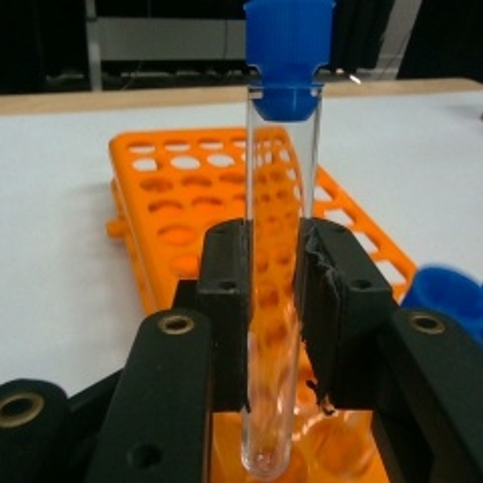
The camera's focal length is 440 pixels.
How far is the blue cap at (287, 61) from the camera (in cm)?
7.1
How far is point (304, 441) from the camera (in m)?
0.128
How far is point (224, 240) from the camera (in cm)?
9.6
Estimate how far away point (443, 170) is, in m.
0.403
